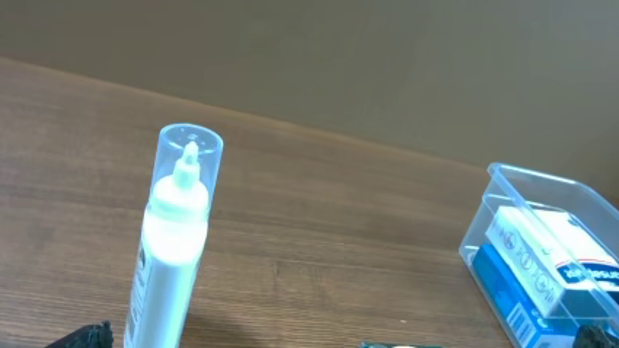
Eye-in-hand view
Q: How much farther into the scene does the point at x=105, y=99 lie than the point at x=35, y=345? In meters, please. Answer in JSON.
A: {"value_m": 0.271}
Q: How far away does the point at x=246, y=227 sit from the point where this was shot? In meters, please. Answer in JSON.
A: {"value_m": 0.412}
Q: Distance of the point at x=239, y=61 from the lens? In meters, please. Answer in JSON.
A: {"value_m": 0.580}
